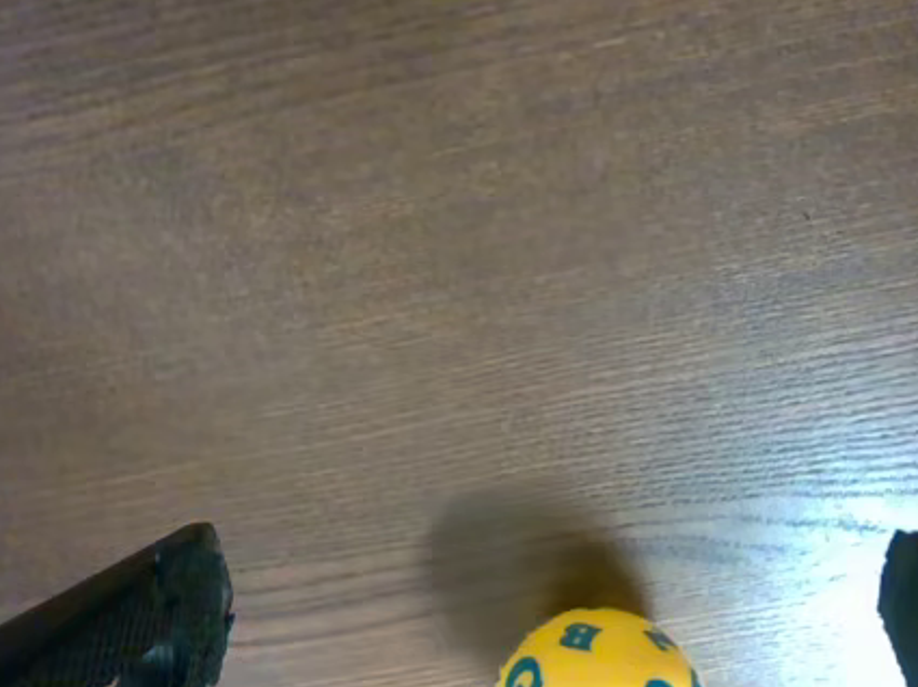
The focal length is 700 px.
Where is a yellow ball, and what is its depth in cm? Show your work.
Position in the image: (597, 655)
Opposite edges: (515, 653), (681, 653)
Span in the image = 681 - 515 = 166 px
Real span ≈ 4.8 cm
Depth = focal length · real span / span in the image = 700 · 4.8 / 166 = 20.2 cm
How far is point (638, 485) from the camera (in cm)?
22.9
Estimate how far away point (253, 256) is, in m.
0.214
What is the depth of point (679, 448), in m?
0.227
